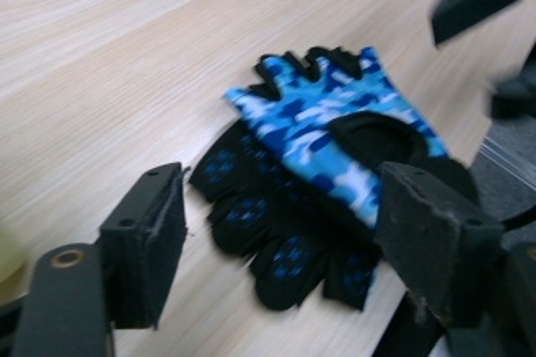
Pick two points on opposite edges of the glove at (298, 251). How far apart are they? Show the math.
Actual span ≈ 9.0 cm
Endpoints: (196, 167), (363, 304)
Span in pixels = √((363 - 196)² + (304 - 167)²) = 216 px
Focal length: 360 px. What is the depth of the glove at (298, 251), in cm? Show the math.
Depth = focal length · actual span / span in pixels = 360 · 9.0 / 216 = 15.0 cm
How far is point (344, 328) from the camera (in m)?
0.142
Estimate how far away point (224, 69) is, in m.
0.196
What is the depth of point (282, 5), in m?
0.237
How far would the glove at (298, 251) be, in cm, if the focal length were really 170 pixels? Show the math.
Depth = focal length · actual span / span in pixels = 170 · 9.0 / 216 = 7.1 cm
